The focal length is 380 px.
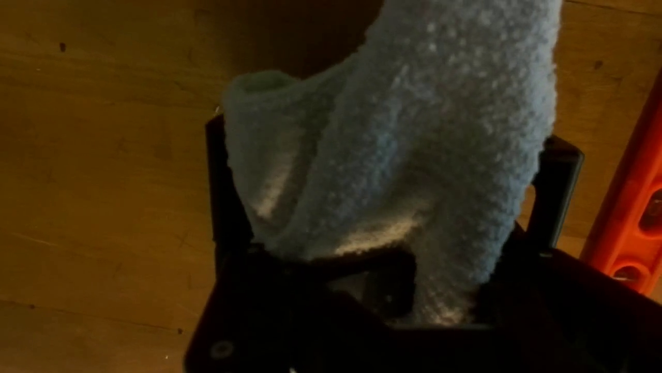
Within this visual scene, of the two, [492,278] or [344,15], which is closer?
[492,278]

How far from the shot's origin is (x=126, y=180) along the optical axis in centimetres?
29.7

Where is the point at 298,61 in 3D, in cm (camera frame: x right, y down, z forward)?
(-2.3, -8.7, 25.8)

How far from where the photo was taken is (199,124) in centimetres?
27.8

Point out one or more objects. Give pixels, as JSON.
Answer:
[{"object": "towel", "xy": [455, 103]}]

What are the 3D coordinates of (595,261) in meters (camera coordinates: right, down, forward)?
(0.197, 0.054, 0.285)

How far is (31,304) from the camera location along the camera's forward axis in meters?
0.344

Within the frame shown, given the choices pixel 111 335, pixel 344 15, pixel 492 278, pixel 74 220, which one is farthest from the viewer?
pixel 111 335

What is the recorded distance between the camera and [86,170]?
29.7cm

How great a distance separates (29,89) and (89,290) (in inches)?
6.76

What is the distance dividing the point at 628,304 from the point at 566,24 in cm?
20.4

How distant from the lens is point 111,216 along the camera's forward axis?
30.9 centimetres

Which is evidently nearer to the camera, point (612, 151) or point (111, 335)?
point (612, 151)

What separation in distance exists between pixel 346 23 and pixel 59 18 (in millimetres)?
195

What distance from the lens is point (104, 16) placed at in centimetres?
25.6

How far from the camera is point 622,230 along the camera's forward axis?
0.877 ft

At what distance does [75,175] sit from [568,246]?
388mm

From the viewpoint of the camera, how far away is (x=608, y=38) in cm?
24.0
